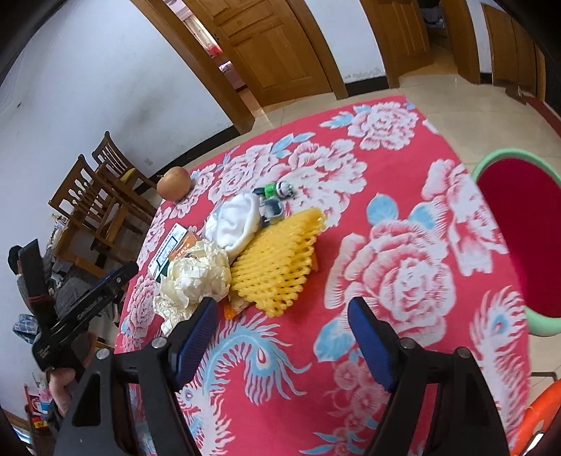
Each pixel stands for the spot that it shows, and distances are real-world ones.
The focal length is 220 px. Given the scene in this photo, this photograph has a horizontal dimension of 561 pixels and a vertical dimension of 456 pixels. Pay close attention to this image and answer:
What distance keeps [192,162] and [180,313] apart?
7.054 feet

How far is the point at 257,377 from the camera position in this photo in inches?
6.38

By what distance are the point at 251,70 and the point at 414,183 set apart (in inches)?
81.77

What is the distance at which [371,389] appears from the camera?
12.0cm

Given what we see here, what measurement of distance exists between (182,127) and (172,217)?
69.70 inches

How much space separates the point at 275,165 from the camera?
11.88 inches

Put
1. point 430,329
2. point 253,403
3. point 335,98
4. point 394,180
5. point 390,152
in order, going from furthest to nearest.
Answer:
point 335,98, point 390,152, point 394,180, point 253,403, point 430,329

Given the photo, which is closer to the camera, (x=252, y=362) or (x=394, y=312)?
(x=394, y=312)

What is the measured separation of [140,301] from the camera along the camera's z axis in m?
0.299

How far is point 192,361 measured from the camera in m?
0.078

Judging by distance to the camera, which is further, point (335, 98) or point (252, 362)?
point (335, 98)

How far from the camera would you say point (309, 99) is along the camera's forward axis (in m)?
1.560

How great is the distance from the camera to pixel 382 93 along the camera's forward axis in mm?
1197

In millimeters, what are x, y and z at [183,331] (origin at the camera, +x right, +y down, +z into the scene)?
(-44, 39, 84)

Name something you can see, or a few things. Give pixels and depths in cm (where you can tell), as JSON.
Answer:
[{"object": "small green-and-white wrapper", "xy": [279, 190], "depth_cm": 24.2}, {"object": "yellow foam net", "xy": [277, 261]}, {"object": "white cloth", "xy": [235, 221], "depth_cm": 18.7}]

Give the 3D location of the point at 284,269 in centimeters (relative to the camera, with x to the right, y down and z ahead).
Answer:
(0.2, 1.7, 14.3)

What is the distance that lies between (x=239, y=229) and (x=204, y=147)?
2.026m

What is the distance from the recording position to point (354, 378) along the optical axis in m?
0.131
